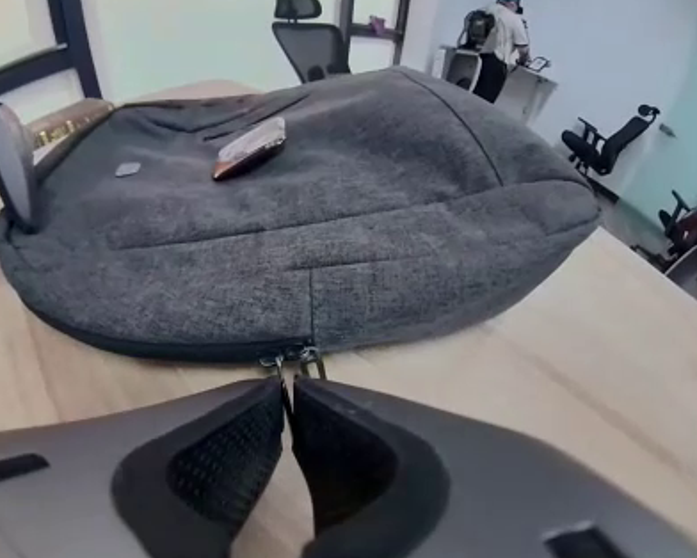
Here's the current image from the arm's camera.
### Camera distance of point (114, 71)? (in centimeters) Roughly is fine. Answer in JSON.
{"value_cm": 60}

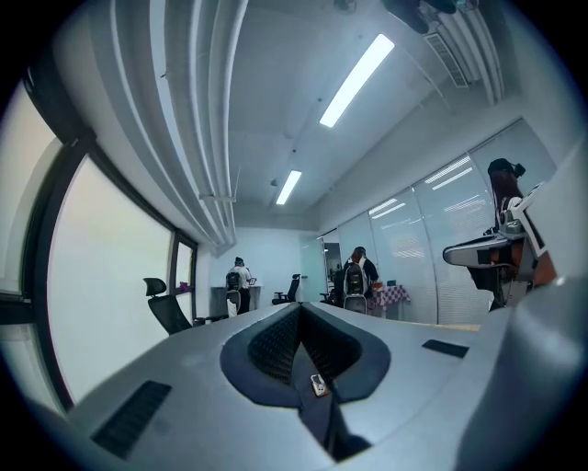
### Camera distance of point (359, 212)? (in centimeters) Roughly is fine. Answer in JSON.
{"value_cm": 283}

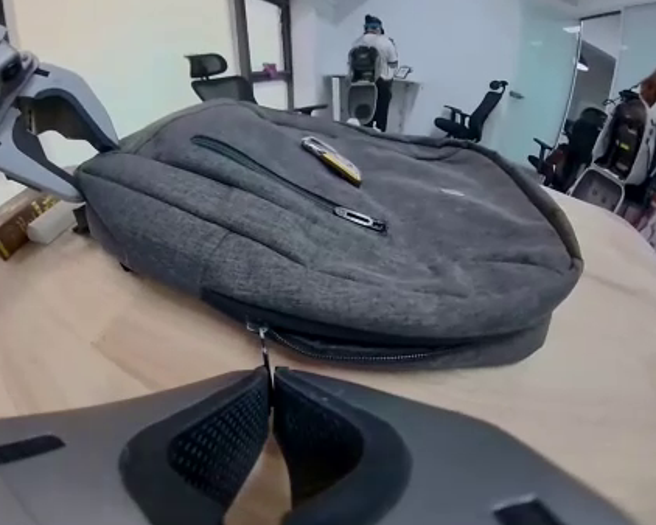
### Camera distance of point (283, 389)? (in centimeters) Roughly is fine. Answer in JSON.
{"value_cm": 9}

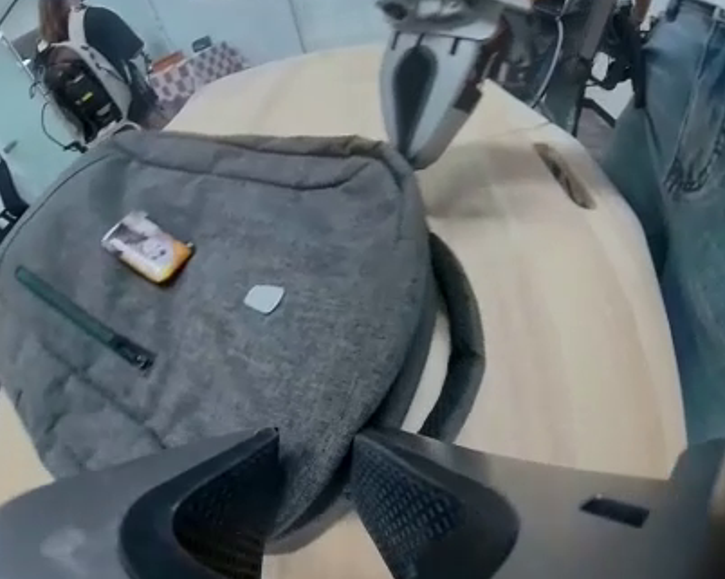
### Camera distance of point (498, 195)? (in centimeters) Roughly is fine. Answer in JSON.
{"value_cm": 24}

